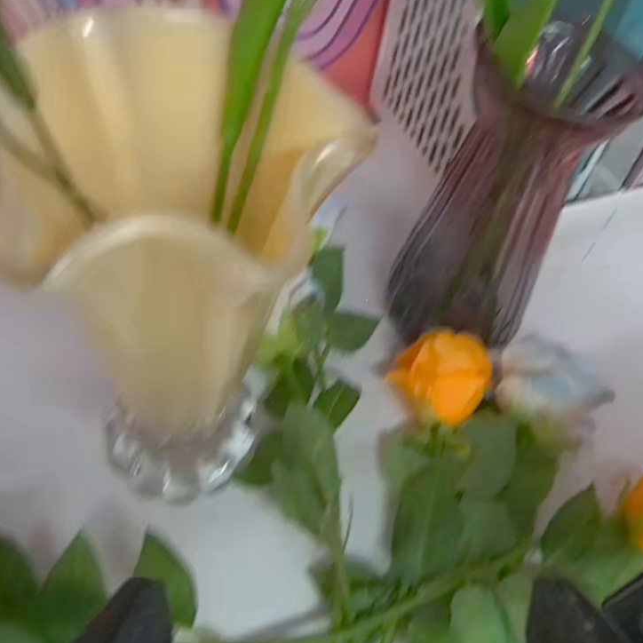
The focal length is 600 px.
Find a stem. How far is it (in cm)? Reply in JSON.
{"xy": [598, 24], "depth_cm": 32.6}
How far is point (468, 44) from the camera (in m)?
0.474
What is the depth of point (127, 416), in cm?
35.9
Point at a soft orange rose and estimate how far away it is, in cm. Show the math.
Location: (443, 371)
Opposite edges: (416, 407), (477, 339)
Size in pixels = √((477 − 416)² + (407 − 339)²) = 91 px
True size ≈ 5.7 cm
Distance = focal length × true size ÷ size in pixels = 600 × 5.7 ÷ 91 = 37.6 cm
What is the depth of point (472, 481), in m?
0.359
